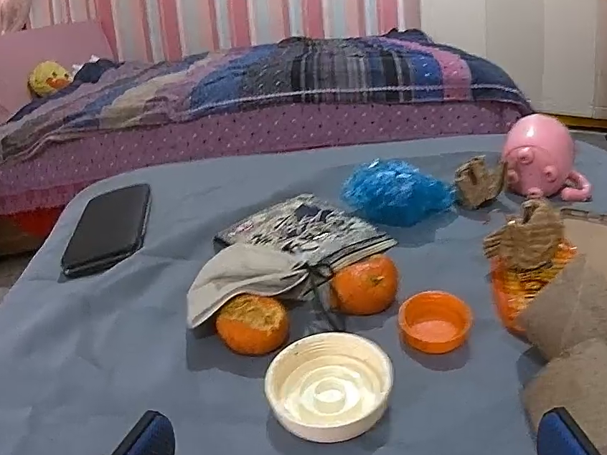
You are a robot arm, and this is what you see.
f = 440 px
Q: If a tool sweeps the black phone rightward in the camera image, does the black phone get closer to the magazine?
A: yes
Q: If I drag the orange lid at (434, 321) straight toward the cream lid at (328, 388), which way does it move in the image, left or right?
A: left
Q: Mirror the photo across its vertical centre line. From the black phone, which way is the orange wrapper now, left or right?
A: left
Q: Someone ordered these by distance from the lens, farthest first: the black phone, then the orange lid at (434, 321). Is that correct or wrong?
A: correct
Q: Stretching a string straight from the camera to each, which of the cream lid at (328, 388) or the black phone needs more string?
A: the black phone
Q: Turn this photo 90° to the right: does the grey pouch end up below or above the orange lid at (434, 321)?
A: above
